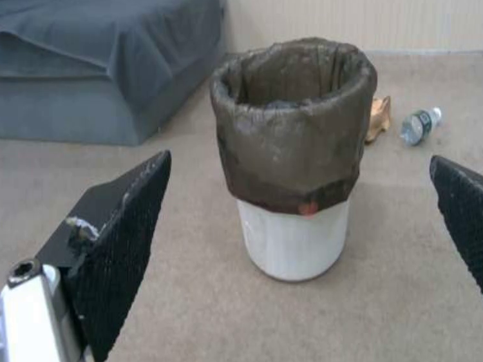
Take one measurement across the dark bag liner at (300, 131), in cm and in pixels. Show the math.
Actual size ≈ 28.3 cm
Opposite edges: (287, 42), (312, 213)
Size in the image = √((312 − 287)² + (213 − 42)²) = 173 px
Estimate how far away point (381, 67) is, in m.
1.280
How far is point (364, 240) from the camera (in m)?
0.594
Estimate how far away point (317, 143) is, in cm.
41.2
